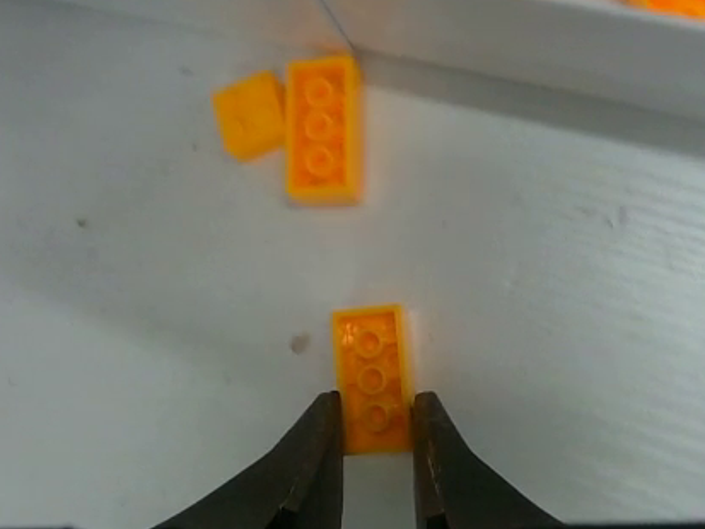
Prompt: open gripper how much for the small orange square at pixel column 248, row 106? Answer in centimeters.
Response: about 1.6 centimetres

